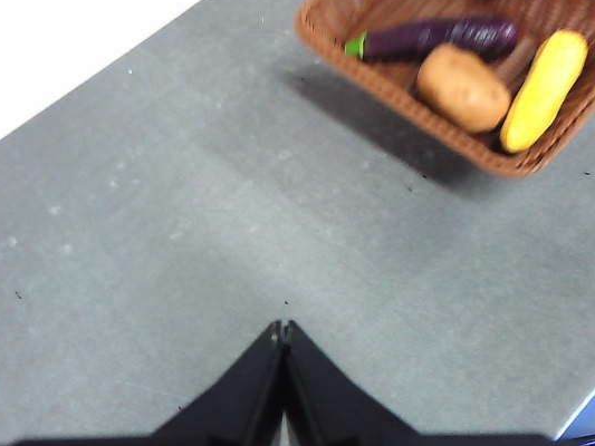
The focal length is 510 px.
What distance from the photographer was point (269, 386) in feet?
0.33

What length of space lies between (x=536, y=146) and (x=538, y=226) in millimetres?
97

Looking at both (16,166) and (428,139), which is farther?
(16,166)

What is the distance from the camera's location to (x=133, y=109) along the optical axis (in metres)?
0.74

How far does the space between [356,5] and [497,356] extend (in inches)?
16.23

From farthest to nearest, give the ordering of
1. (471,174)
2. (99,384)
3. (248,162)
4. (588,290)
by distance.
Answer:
(248,162) > (471,174) > (99,384) > (588,290)

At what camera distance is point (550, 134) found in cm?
46.3

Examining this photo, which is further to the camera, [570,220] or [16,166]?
[16,166]

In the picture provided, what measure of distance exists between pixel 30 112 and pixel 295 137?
16.76 inches

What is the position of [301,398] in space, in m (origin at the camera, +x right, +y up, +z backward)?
(0.001, -0.031, -0.090)

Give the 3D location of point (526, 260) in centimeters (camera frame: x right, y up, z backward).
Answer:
(22.4, -3.7, -50.6)

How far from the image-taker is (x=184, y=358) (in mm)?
515

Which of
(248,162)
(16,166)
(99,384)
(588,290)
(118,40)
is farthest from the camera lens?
(118,40)

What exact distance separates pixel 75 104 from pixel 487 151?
60.4cm

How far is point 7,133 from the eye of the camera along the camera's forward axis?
762mm

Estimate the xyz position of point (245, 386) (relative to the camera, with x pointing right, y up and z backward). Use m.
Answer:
(-0.010, -0.030, -0.092)

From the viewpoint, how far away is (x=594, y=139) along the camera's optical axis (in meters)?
0.57

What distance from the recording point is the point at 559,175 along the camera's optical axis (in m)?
0.55

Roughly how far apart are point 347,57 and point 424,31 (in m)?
0.08

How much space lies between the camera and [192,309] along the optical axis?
54.4 cm

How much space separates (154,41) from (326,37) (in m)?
0.36

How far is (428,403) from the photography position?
1.477 feet

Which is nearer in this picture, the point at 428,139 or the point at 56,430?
the point at 56,430
